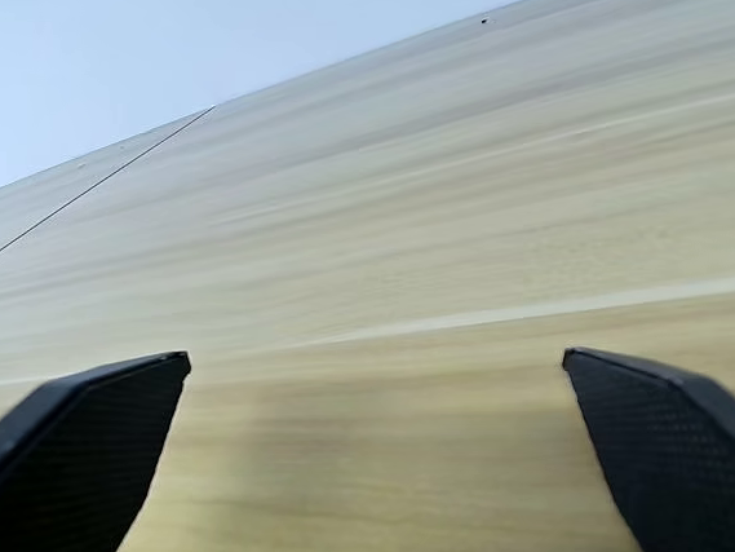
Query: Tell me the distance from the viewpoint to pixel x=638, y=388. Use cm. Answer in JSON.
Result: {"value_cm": 7.0}
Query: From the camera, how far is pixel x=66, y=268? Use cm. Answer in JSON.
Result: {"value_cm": 27.3}
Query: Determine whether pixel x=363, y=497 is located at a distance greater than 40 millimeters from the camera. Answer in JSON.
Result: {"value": true}
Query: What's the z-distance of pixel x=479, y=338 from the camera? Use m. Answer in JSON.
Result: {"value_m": 0.121}
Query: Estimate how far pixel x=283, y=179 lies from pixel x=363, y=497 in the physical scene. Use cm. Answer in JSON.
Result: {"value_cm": 23.3}
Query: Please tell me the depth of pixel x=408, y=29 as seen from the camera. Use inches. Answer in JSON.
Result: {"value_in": 20.4}
